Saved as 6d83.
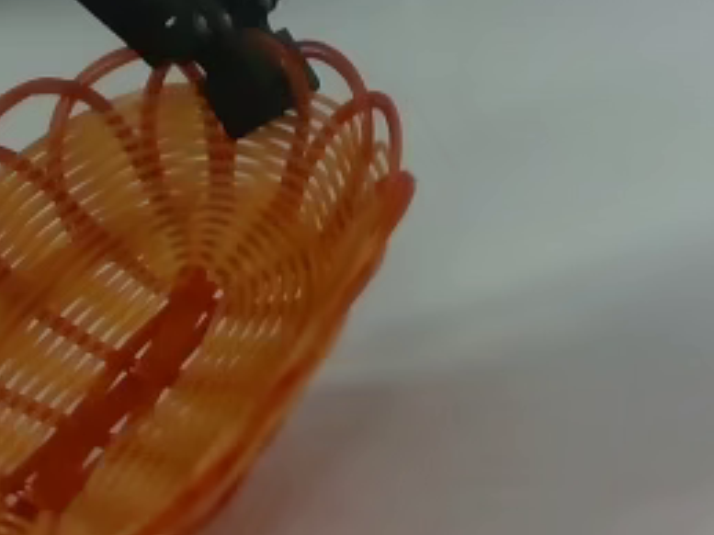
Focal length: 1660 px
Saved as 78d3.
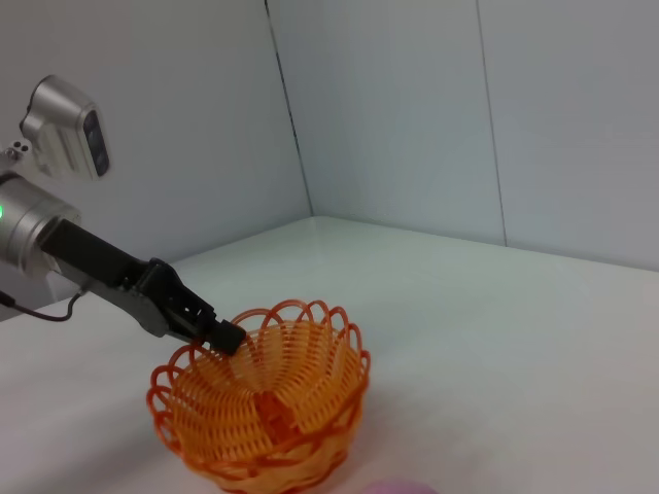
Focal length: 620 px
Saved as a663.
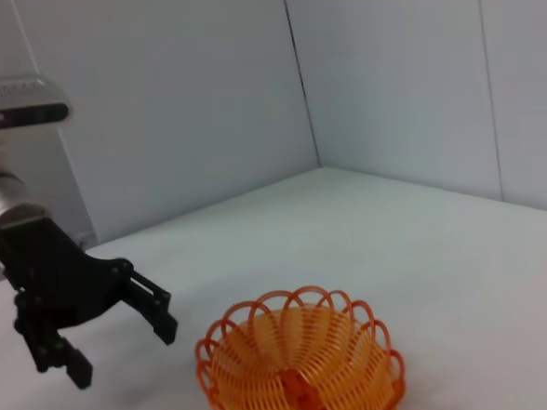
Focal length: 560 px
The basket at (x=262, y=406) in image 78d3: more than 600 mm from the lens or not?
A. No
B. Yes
A
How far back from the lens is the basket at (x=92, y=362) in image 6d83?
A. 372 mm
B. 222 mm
A
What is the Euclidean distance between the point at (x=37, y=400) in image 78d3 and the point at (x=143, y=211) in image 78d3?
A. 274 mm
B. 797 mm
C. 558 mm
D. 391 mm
D
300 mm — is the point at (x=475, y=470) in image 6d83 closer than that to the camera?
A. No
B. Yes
A
